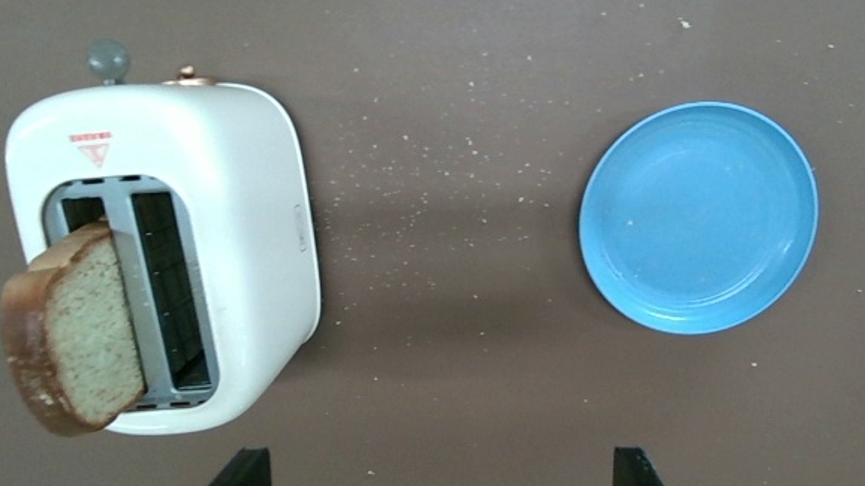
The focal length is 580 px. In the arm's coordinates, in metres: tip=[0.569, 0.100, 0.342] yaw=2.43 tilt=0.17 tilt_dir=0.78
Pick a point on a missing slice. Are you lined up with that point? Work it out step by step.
Missing slice: at (77, 344)
Where the gripper would land: (473, 208)
Offset right in the image ≈ -0.210 m
Offset up in the image ≈ -0.027 m
Image right, in the arm's axes = (cos(yaw), sin(yaw)) = (cos(2.43), sin(2.43)) = (-0.757, 0.653)
Image up, in the arm's axes = (-sin(yaw), cos(yaw)) = (-0.653, -0.757)
Move = offset right × image right + offset up × image up = -0.210 × (-0.757, 0.653) + (-0.027) × (-0.653, -0.757) = (0.177, -0.117) m
Target = tip + move = (0.569, 0.100) + (0.177, -0.117) = (0.746, -0.017) m
Distance to move = √(0.177² + (-0.117)²) = 0.212 m
Lined up (within 0.02 m)? 0.212 ≥ 0.02, so no
